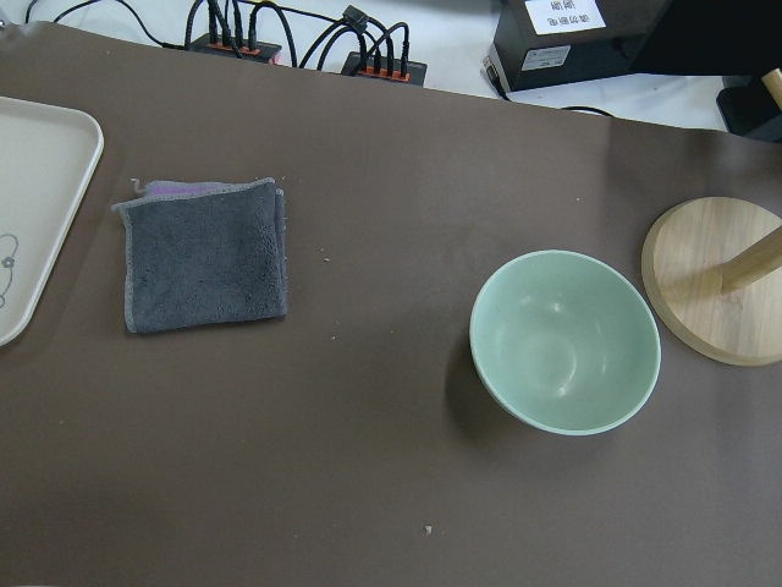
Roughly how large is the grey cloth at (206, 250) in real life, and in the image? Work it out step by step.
True size ≈ 12.6 cm
Edges: (126, 259), (284, 242)
Size in pixels = sqrt((284 - 126)^2 + (259 - 242)^2) = 159 px
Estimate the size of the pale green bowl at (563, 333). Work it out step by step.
True size ≈ 13.3 cm
Edges: (471, 319), (659, 366)
Size in pixels = sqrt((659 - 471)^2 + (366 - 319)^2) = 194 px
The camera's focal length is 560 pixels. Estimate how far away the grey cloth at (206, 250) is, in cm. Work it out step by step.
Depth = focal length * true size / size in pixels = 560 * 12.6 / 159 = 44.4 cm
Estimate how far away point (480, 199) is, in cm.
49.8
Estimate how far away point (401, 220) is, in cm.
48.7
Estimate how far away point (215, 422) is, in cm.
42.0
